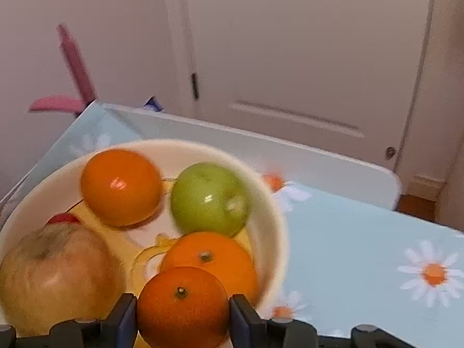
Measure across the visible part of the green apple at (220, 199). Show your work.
Actual size ≈ 5.2 cm
Endpoints: (170, 196), (249, 201)
Apparent size = √((249 − 170)² + (201 − 196)²) = 79 px
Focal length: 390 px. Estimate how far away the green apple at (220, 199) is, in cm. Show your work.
Depth = focal length × actual size ÷ apparent size = 390 × 5.2 ÷ 79 = 25.7 cm
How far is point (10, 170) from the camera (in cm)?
83.9
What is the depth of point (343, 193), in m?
0.28
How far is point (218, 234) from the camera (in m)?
0.23
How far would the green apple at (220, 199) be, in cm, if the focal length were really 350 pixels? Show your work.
Depth = focal length × actual size ÷ apparent size = 350 × 5.2 ÷ 79 = 23.0 cm
